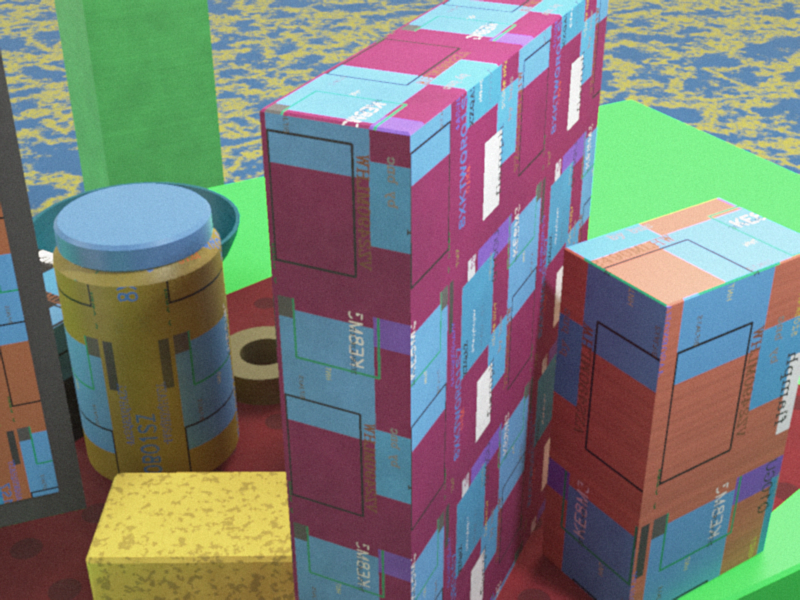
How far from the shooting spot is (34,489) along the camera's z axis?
0.419 metres

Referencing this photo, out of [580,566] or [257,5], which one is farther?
[257,5]

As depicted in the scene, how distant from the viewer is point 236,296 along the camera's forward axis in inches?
31.33

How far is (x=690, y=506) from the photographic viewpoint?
501 millimetres

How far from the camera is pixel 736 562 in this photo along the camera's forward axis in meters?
0.548

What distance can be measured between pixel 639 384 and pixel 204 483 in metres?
0.223

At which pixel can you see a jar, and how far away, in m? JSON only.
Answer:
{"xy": [147, 329], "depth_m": 0.551}

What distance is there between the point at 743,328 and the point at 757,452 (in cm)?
8.0

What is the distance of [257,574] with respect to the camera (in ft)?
1.653

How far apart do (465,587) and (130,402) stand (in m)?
0.206

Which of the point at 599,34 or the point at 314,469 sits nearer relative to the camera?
the point at 314,469

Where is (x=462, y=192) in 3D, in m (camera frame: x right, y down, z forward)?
(0.021, -0.036, 0.372)

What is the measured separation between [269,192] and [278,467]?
0.299 m

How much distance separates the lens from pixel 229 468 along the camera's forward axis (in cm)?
62.2

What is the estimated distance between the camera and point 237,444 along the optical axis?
25.25 inches

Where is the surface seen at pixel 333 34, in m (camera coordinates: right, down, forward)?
(-0.214, -0.856, 3.546)

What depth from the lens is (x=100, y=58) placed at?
1.806m
